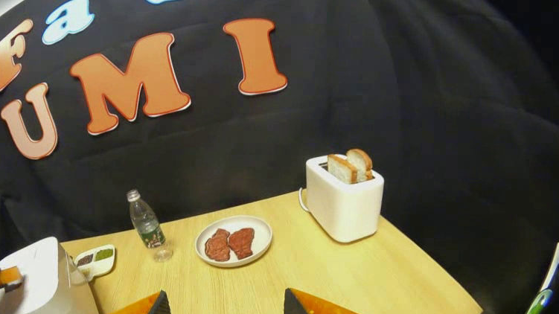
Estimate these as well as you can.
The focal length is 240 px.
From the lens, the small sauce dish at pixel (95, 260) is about 0.463m away.
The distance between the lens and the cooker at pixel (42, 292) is 0.152m.
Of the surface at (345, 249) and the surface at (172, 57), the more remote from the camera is the surface at (172, 57).
